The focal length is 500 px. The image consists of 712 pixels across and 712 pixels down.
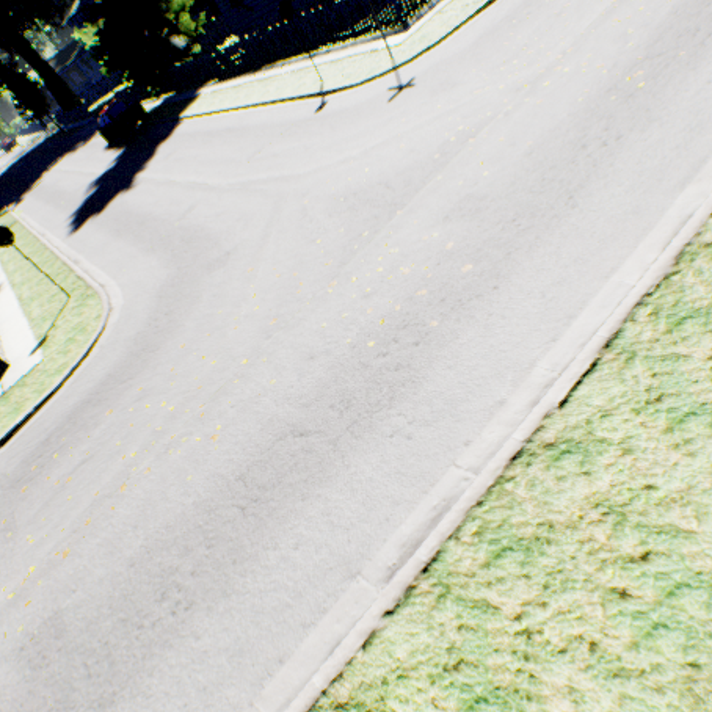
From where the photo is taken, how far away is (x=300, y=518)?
5161mm

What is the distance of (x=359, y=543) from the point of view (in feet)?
15.2

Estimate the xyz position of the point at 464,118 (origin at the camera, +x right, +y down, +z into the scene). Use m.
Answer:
(2.08, -4.48, 9.92)

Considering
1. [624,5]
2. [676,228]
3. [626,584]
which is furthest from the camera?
[624,5]

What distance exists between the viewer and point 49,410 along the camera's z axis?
9968mm

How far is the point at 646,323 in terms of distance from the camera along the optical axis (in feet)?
15.4

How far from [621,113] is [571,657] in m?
7.38

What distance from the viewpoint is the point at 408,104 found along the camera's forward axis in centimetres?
1188

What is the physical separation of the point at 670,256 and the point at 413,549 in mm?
3870

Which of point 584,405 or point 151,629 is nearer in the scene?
point 584,405

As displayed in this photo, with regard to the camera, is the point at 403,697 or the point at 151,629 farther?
the point at 151,629

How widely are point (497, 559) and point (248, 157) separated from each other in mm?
14374

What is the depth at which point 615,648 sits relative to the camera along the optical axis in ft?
10.1

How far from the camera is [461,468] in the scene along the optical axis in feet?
15.4

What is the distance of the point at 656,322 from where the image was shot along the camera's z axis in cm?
465

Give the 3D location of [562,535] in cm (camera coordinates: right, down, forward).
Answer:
(157, 138, 373)

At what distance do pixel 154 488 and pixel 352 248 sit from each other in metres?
4.84

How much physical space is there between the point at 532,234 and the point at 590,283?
1319 mm

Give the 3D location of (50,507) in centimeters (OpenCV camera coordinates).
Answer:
(-466, 234, 754)

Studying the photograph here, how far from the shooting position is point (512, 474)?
4.27 metres

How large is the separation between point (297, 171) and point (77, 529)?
9.14 metres

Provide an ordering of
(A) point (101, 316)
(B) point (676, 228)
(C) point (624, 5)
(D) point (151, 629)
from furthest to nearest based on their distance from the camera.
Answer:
(A) point (101, 316)
(C) point (624, 5)
(B) point (676, 228)
(D) point (151, 629)
